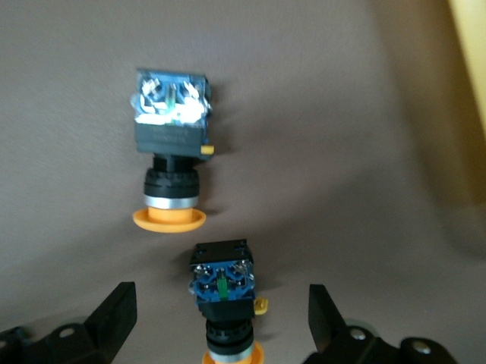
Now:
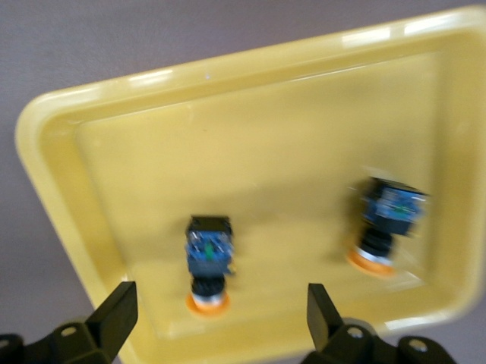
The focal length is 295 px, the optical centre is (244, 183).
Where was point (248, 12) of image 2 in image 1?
out of view
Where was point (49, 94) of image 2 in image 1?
out of view
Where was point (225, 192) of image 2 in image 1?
out of view
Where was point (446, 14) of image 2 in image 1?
out of view
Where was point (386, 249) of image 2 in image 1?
out of view
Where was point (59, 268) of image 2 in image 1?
[369, 105]
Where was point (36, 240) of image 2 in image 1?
[338, 58]
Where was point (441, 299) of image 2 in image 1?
out of view
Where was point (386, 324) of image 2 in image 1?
out of view
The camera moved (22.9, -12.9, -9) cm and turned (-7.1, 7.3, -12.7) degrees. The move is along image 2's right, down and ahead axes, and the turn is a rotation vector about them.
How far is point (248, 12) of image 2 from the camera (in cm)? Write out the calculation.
Same point in image 1: out of view, so can't triangulate
Depth: about 20.5 cm
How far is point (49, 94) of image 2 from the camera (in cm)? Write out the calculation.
Same point in image 1: out of view, so can't triangulate
Depth: about 18.8 cm
